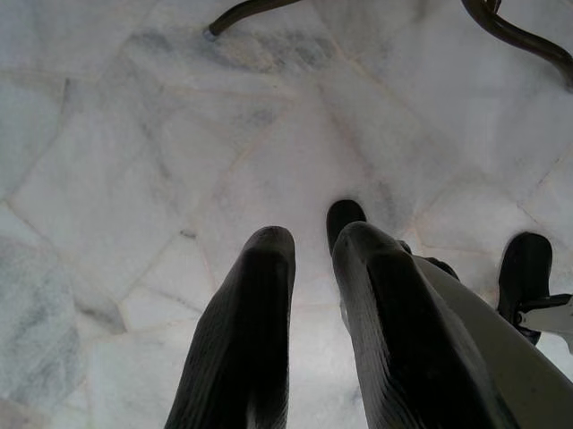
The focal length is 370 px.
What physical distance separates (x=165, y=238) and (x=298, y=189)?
269 millimetres

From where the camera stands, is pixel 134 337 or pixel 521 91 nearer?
pixel 521 91

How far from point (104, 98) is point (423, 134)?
0.600 meters

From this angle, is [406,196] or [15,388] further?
[15,388]

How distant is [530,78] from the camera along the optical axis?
2.015 feet

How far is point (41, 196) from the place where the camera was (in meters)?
0.723

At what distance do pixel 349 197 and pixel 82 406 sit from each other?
66.8 cm

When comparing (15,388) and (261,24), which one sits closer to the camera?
(261,24)

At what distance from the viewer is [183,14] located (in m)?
0.687

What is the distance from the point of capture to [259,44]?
2.190ft

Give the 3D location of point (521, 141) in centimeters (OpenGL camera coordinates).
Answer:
(39.9, 12.3, -62.3)

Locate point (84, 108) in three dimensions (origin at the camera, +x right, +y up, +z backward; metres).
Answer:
(-0.396, 0.204, -0.707)

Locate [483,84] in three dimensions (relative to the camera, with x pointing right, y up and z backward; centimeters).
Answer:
(33.5, 22.2, -62.5)

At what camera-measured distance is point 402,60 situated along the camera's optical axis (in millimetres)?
641

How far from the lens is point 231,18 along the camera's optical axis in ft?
2.160

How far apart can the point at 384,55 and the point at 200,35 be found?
0.341 m

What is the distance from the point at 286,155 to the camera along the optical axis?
0.661 meters

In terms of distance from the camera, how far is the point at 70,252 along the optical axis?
0.718 m

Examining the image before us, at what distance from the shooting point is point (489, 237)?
2.074 feet

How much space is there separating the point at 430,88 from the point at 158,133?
500mm

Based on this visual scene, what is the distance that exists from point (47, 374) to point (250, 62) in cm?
73.5
